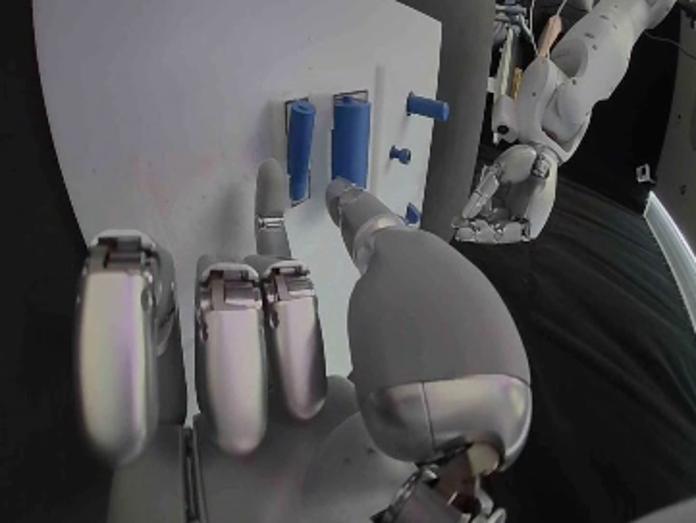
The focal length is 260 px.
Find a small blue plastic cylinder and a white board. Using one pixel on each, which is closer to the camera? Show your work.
Small blue plastic cylinder: at (351, 114), depth ~ 16.1 cm
White board: at (168, 83), depth ~ 10.0 cm
Comparison: 10.0 < 16.1
Closer: white board
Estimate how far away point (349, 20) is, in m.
0.170
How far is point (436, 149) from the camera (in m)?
0.384
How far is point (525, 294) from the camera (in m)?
0.872
